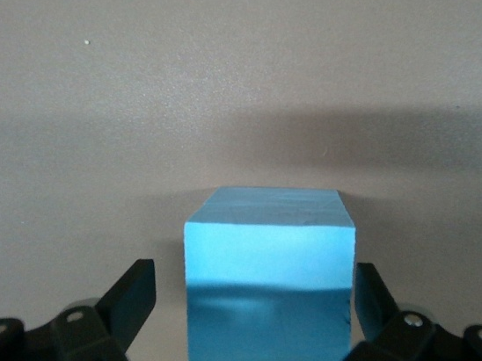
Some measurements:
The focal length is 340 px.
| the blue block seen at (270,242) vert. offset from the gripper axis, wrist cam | Up 4 cm. |
